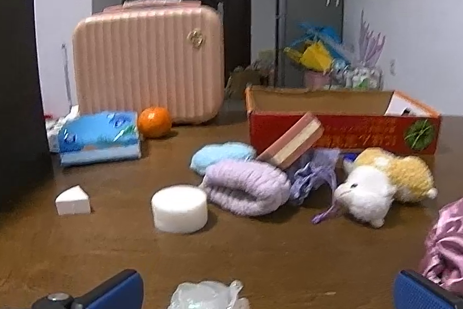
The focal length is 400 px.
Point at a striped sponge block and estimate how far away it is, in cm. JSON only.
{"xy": [290, 139], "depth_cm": 46.1}
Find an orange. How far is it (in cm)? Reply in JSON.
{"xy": [154, 121], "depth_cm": 69.0}
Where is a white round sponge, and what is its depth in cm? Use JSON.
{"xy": [179, 208], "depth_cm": 39.9}
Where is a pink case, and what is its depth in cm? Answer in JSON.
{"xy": [148, 63], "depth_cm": 71.8}
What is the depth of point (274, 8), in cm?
471.1
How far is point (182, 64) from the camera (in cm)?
72.7
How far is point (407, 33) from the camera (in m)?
1.87
